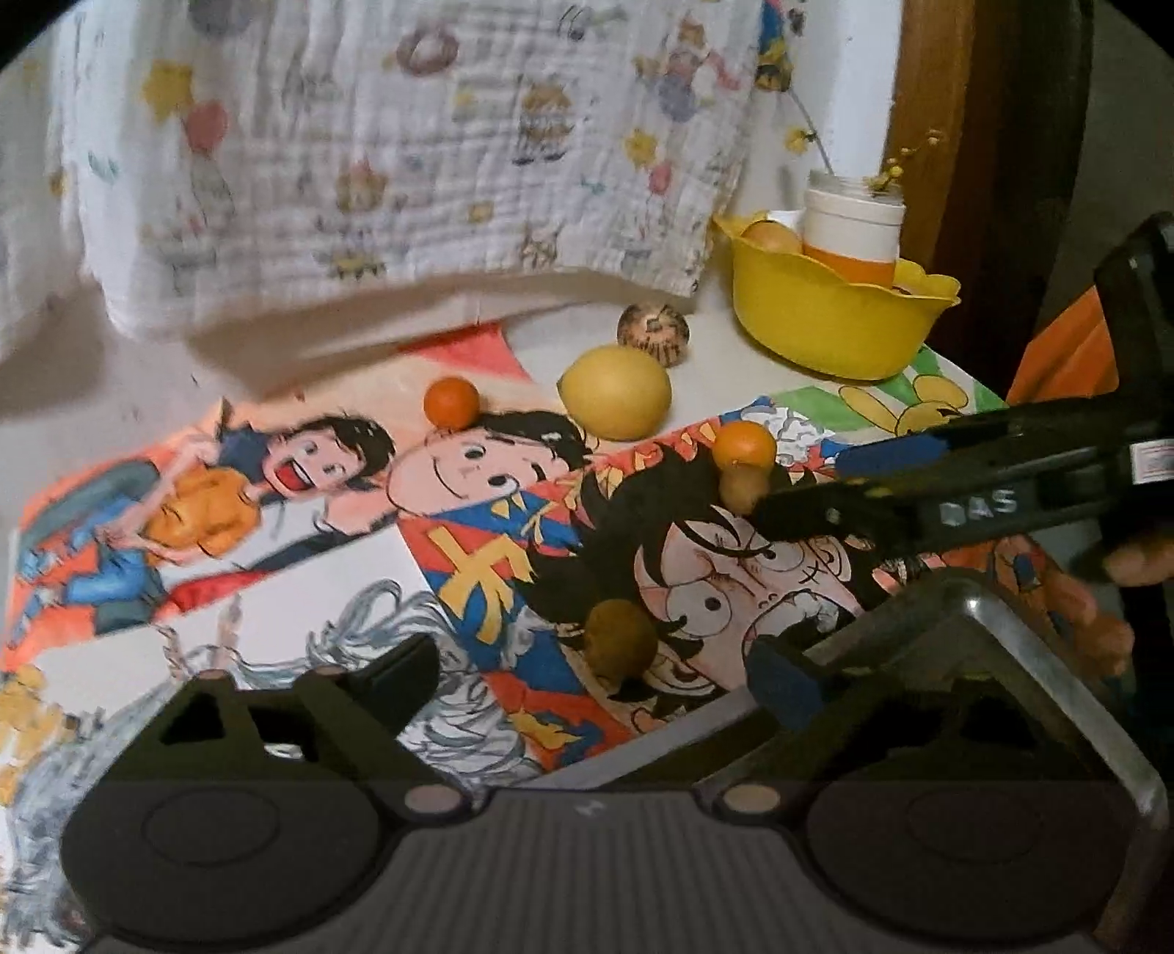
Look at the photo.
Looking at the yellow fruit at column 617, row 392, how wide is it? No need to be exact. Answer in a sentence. A gripper closing on the yellow fruit at column 617, row 392 needs an opening of about 6cm.
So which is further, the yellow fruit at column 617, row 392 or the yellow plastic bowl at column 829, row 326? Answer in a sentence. When the yellow fruit at column 617, row 392 and the yellow plastic bowl at column 829, row 326 are compared by camera distance, the farther is the yellow plastic bowl.
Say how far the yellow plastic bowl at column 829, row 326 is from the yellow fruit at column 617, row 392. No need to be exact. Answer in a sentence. The yellow fruit at column 617, row 392 lies at a distance from the yellow plastic bowl at column 829, row 326 of about 19cm.
